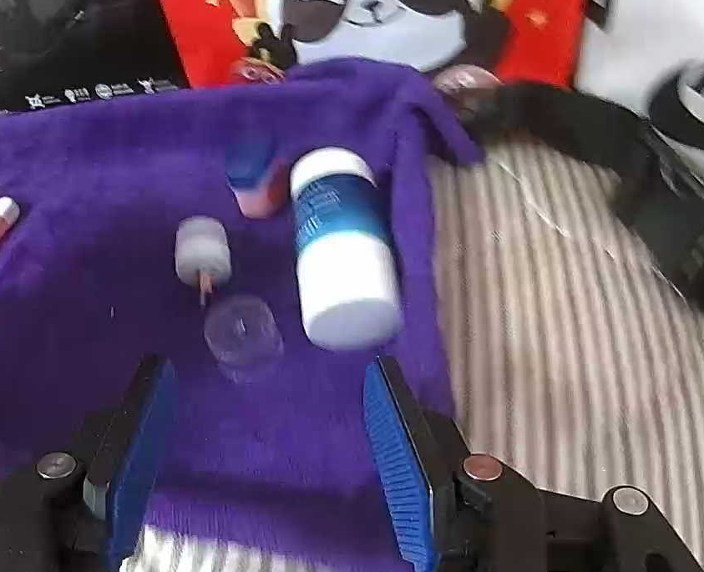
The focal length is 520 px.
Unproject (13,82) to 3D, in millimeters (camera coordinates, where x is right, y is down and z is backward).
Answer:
(-238, -144, -287)

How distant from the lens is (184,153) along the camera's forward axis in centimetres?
26.1

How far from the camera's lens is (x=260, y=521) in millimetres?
157

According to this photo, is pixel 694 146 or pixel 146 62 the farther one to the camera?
pixel 146 62

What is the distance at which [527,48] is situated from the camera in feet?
0.797

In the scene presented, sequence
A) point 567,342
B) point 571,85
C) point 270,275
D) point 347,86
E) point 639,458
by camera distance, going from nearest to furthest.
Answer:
point 639,458, point 567,342, point 270,275, point 347,86, point 571,85

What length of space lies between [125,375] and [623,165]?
24.6 cm

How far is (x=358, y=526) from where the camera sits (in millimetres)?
153

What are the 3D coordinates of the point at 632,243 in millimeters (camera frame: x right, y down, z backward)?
(135, -17, -219)

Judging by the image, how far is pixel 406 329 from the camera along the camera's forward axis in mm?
167

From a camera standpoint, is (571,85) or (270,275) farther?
(571,85)

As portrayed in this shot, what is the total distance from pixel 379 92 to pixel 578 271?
0.124 metres

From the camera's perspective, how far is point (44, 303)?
215 mm

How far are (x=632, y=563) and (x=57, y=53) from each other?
1.209ft

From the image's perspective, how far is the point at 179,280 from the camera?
21.8cm

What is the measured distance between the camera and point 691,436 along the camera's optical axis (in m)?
0.163

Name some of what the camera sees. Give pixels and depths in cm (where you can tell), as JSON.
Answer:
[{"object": "white cylinder", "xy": [203, 250], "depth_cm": 20.1}, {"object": "blue-and-white bottle", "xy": [343, 245], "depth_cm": 18.0}, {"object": "clear lid", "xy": [245, 333]}, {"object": "purple towel", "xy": [93, 379], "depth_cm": 19.1}, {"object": "pink-and-blue eraser-like block", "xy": [255, 179], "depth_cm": 21.3}]

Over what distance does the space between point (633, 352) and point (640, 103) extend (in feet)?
0.426
